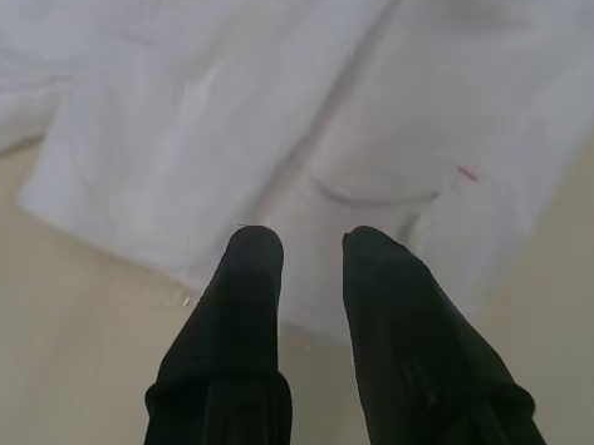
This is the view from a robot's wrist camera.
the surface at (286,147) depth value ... 18.5 centimeters
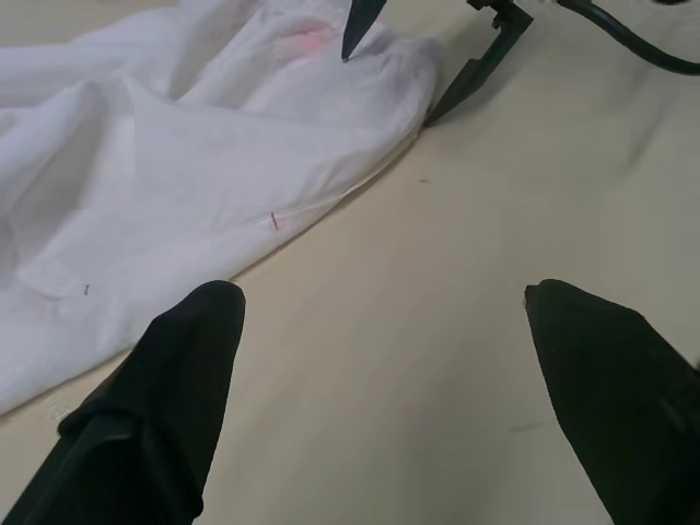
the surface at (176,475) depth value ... 6.3 centimeters
